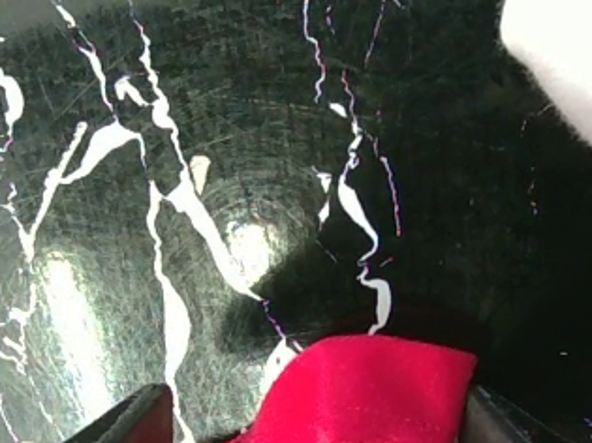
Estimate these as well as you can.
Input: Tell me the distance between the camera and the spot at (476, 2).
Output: 13.0 centimetres
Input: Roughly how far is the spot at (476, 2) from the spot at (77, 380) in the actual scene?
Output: 12.3 centimetres
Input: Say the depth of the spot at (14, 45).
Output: 16.0 centimetres
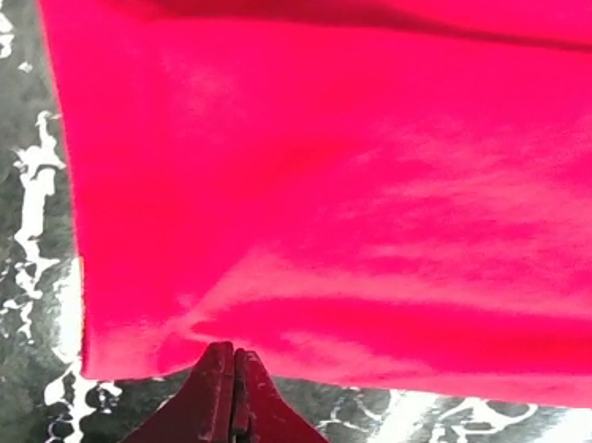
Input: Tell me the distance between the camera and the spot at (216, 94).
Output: 14.5 centimetres
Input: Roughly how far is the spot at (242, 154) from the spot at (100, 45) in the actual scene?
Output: 4.1 centimetres
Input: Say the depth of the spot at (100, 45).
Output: 14.0 centimetres
